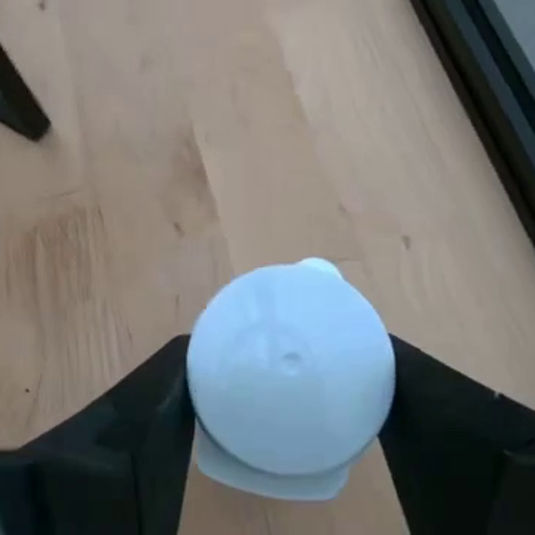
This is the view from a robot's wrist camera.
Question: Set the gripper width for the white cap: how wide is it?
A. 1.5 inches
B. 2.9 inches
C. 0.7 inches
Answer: A

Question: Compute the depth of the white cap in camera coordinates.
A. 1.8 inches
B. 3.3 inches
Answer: B

